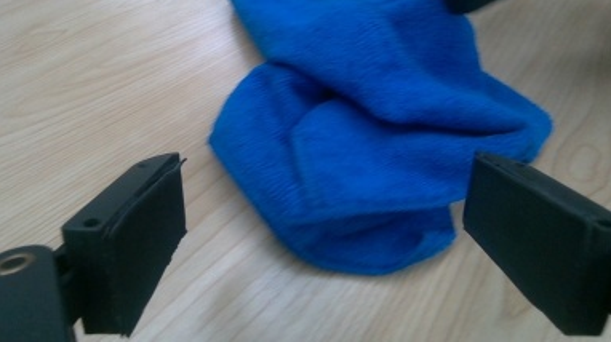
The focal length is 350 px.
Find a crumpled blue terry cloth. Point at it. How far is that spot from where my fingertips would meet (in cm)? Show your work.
Where the fingertips would meet: pixel (316, 173), depth ≈ 11.4 cm
Crumpled blue terry cloth: pixel (371, 141), depth ≈ 15.1 cm
Forward = object depth − fingertip depth = 15.1 − 11.4 = 3.7 cm
Right of the fingertips ≈ 2.7 cm
Down from the fingertips ≈ -1.1 cm
Straight-line distance = √(forward² + right² + down²) = √(3.7² + 2.7² + (-1.1)²) = 4.7 cm
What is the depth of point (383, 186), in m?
0.14
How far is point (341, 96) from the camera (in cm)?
16.6
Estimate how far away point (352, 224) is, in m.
0.13
